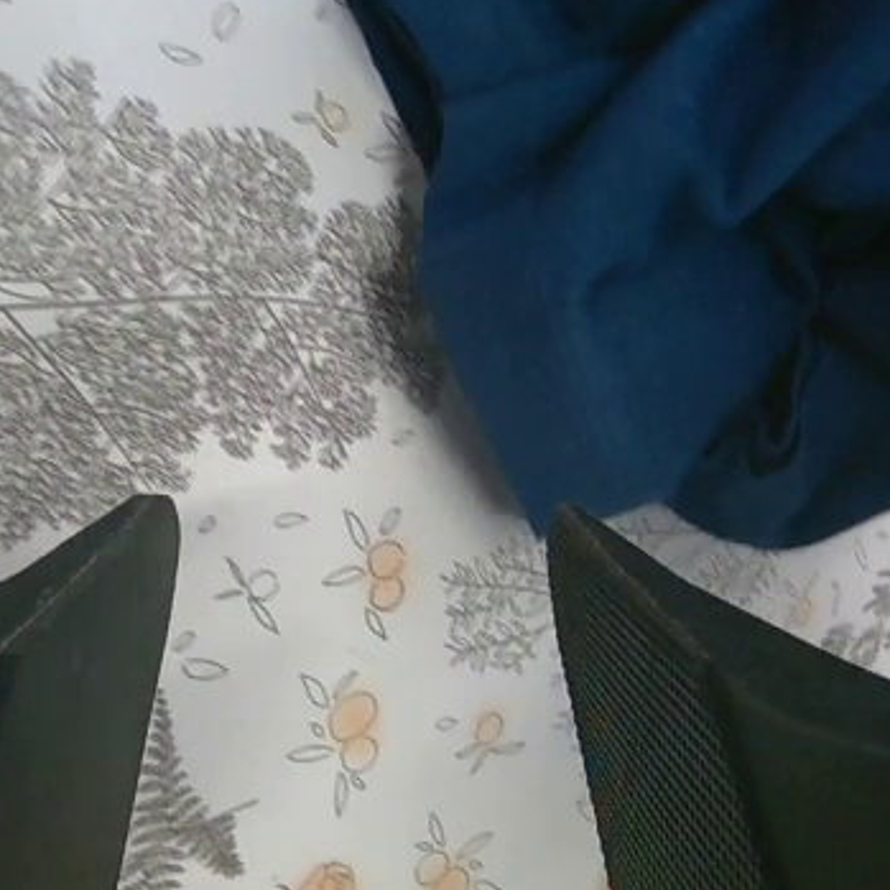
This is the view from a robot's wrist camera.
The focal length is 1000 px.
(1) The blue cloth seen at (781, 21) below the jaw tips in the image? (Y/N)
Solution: N.
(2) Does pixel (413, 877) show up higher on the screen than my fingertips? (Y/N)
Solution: N.
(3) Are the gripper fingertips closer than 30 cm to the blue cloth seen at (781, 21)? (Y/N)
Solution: Y.
